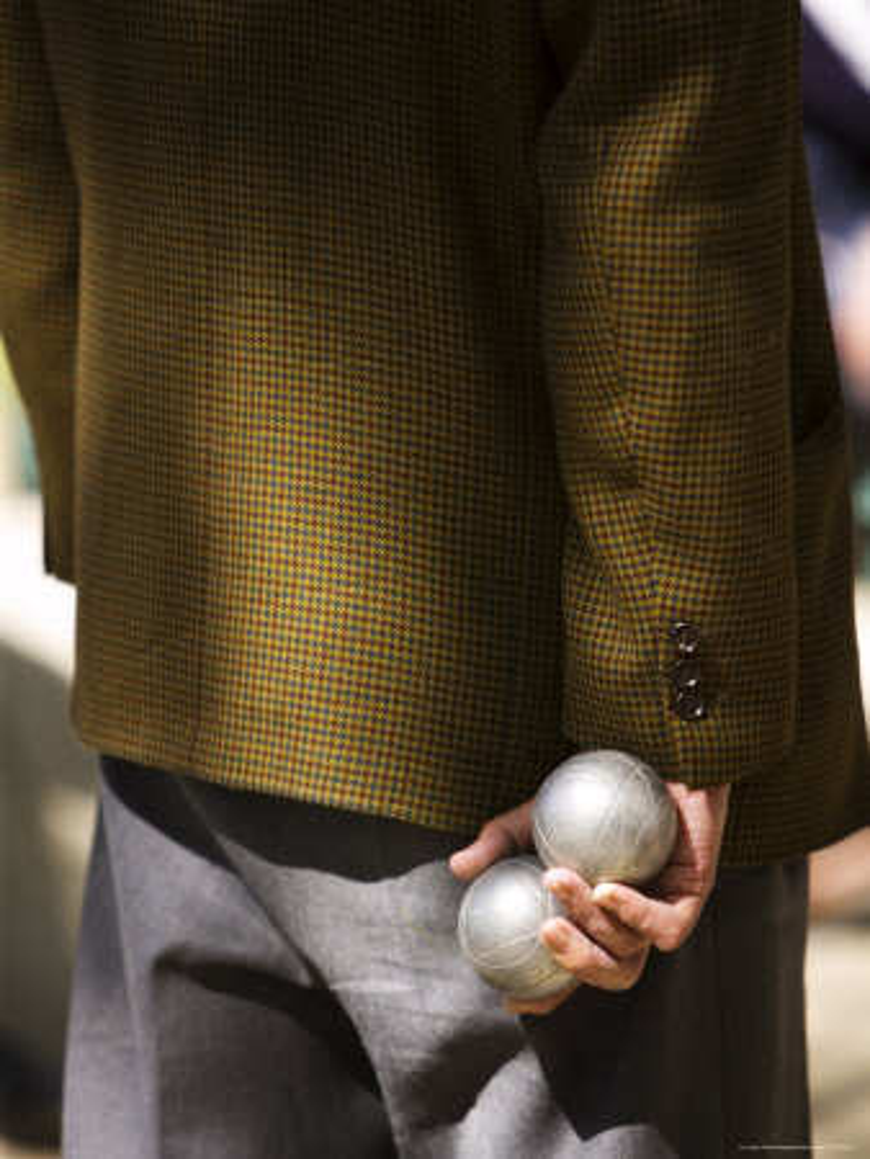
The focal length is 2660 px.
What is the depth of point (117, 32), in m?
1.475
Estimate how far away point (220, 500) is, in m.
1.478
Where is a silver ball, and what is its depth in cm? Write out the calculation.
Location: (606, 817)
Edge pixels: (536, 799), (675, 838)
Size in pixels = √((675 - 536)² + (838 - 799)²) = 144 px
Real size ≈ 7.4 cm
Distance = focal length × real size / size in pixels = 2660 × 7.4 / 144 = 136.7 cm
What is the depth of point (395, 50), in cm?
139.4
